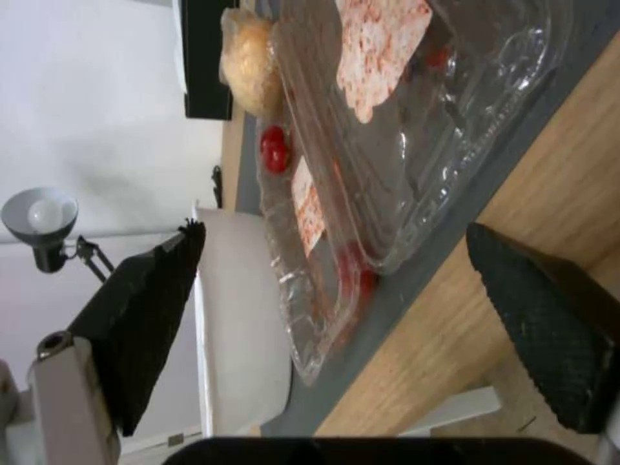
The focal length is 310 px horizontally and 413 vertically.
Is the spot at 32,142 farther from the camera than the spot at 94,369, or is it the other way around? The spot at 32,142
Is the spot at 340,118 farther from the camera than the spot at 588,296, or is it the other way around? The spot at 340,118
Is the spot at 445,94 farther from the camera than the spot at 332,276, or is it the other way around? The spot at 332,276
